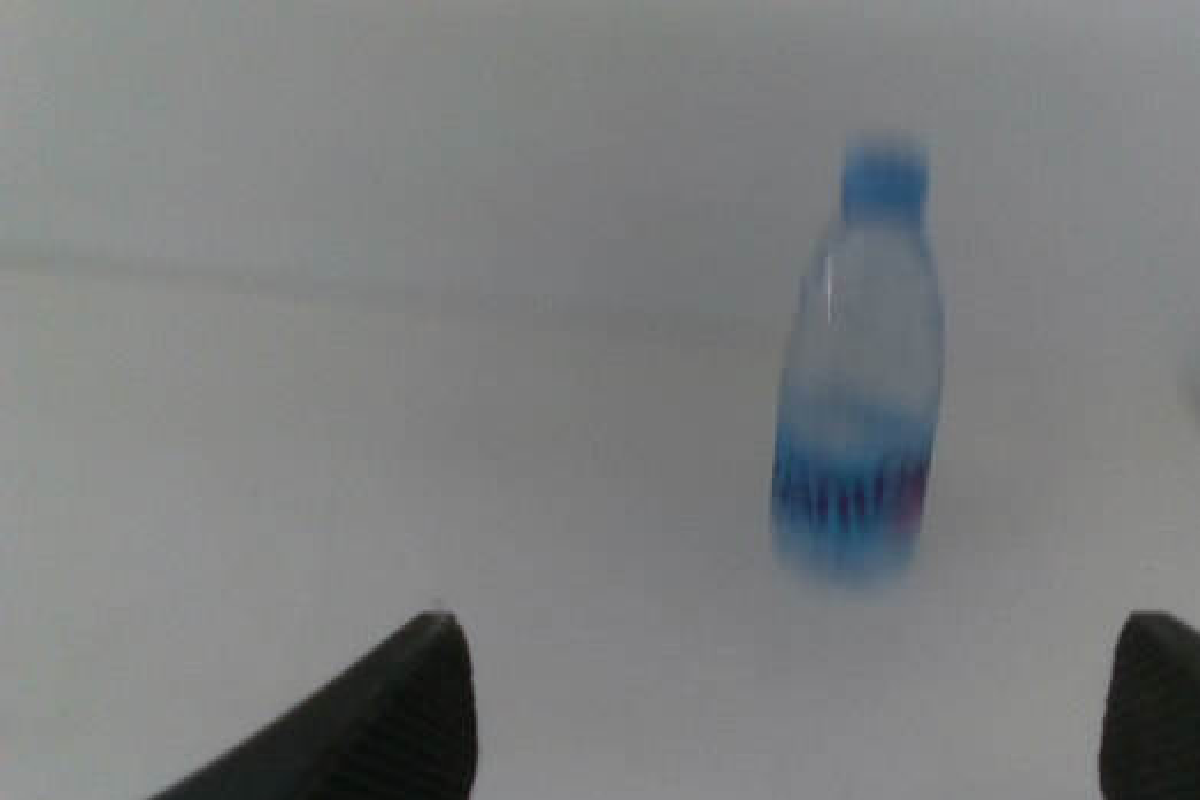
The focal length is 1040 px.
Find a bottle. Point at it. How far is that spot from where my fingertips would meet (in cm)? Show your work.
Where the fingertips would meet: at (793, 690), depth ~ 11.9 cm
Bottle: at (865, 345), depth ~ 37.7 cm
Forward = object depth - fingertip depth = 37.7 - 11.9 = 25.8 cm
Right of the fingertips ~ 4.0 cm
Down from the fingertips ~ -5.6 cm
Straight-line distance = sqrt(forward**2 + right**2 + down**2) = sqrt(25.8**2 + 4.0**2 + (-5.6)**2) = 26.7 cm
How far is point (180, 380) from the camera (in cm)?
52.9
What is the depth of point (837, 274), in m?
0.37
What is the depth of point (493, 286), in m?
0.64
